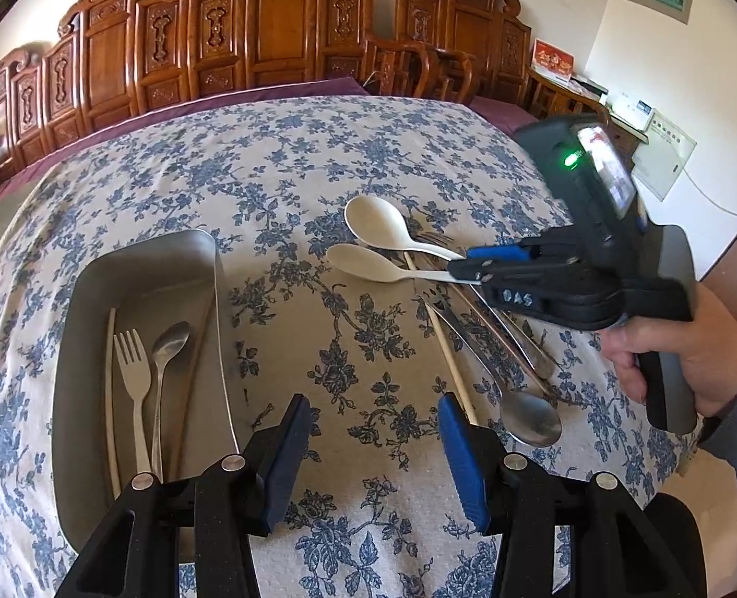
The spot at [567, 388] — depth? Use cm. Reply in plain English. From the lens, the spot at [567, 388] is about 21.9 centimeters away.
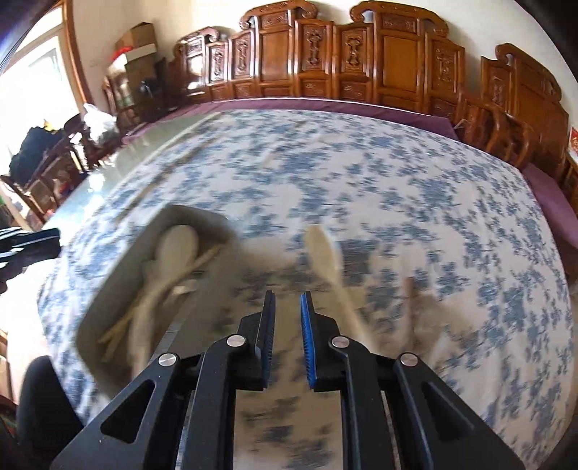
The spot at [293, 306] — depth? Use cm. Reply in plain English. From the lens, the spot at [293, 306] is about 20.4 centimeters away.
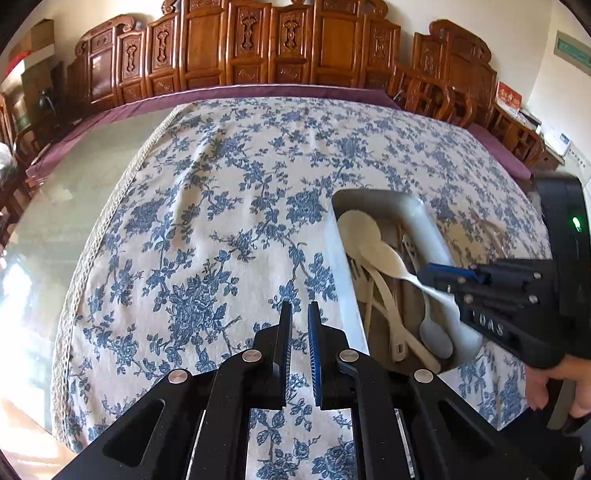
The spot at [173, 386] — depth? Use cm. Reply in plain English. From the lens, the spot at [173, 386] is about 6.0 centimeters away.
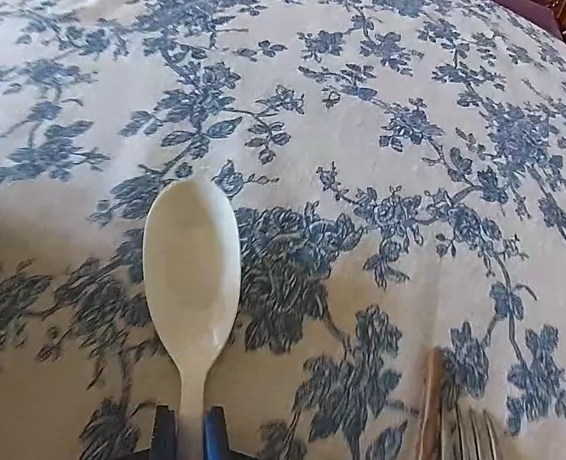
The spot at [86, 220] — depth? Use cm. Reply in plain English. From the lens, the spot at [86, 220] is about 16.1 centimeters away.
